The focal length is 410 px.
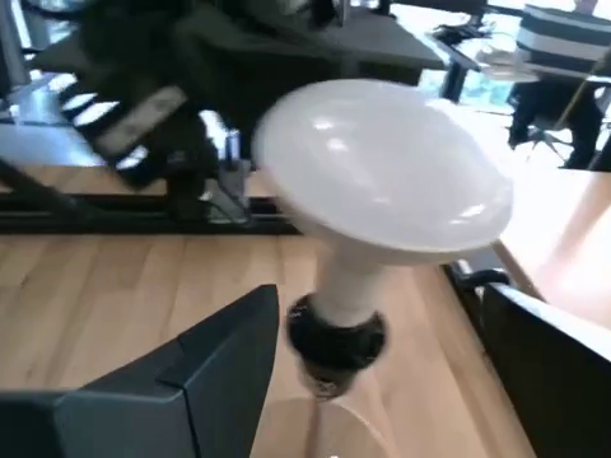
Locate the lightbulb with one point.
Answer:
(379, 172)

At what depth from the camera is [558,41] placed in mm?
1764

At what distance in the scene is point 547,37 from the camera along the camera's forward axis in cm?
176.1

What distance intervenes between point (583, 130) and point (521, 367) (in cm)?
259.2

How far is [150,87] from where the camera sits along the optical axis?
20.7 cm

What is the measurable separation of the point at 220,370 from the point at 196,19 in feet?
0.586

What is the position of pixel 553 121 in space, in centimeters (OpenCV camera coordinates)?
(135.3, -58.9, 212.5)

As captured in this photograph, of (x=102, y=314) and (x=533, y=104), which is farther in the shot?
(x=533, y=104)

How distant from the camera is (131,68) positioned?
208 mm

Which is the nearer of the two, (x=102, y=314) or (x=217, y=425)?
(x=217, y=425)

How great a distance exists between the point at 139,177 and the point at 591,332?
20.5 centimetres

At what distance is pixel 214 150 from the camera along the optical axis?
1.781 ft

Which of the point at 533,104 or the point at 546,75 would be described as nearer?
the point at 546,75

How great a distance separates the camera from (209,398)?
0.066m

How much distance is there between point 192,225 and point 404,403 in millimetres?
365

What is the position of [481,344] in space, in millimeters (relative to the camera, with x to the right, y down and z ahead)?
(212, 139, 476)

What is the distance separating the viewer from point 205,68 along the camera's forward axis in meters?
0.199

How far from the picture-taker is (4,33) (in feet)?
7.986
